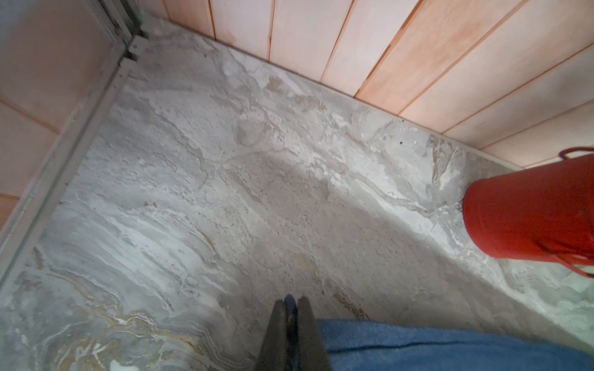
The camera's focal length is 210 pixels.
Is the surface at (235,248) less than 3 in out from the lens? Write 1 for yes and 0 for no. 0
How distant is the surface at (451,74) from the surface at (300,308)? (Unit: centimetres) Looks like 26 cm.
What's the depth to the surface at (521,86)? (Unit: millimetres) Roughly 209 mm.
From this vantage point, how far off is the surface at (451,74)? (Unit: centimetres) The camera is 22 cm from the surface at (451,74).
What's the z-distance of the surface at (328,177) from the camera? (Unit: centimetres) The surface at (328,177) sits about 23 cm away.
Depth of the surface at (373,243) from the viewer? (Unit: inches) About 9 in.
